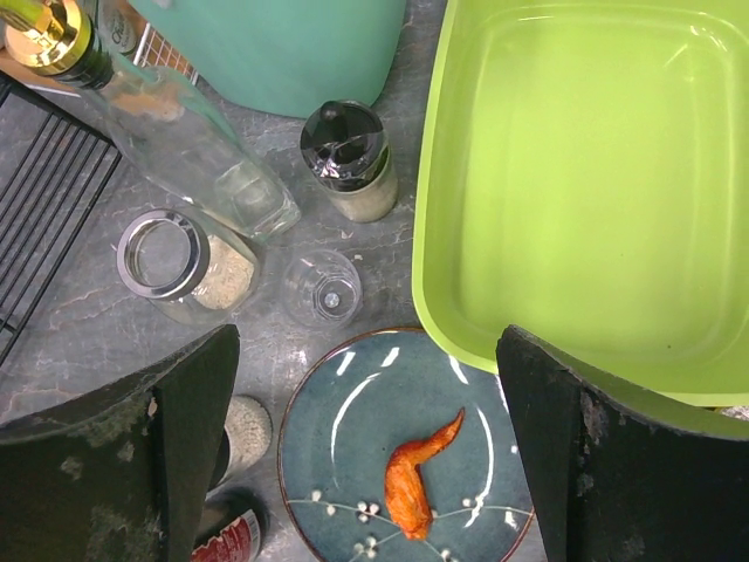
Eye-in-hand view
Q: Does dragging the jar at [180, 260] leftward take it away from the middle of the image?
[A] no
[B] yes
A: B
Q: In the camera's view, which direction should the gripper travel to reach the jar, right or left?
[A] left
[B] right
A: A
